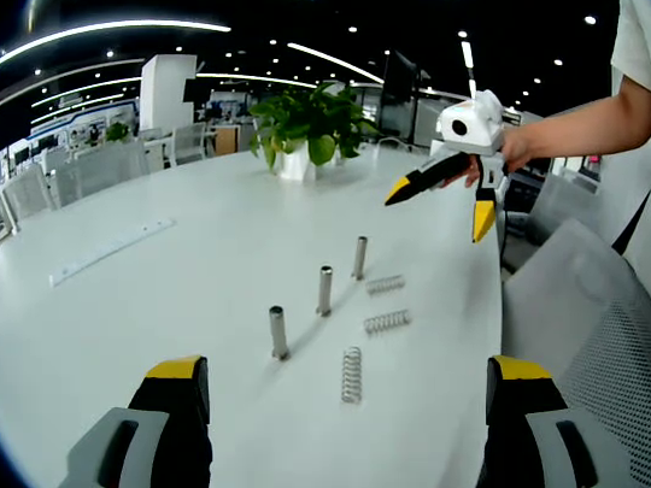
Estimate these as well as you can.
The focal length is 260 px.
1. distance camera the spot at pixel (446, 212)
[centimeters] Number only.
60.6
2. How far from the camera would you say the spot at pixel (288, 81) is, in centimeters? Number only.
548.7
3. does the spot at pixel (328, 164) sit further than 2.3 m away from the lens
Nope.
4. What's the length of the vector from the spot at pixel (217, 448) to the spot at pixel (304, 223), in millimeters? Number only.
398
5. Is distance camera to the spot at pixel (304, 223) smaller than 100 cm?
Yep.
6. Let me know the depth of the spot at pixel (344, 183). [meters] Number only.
0.753
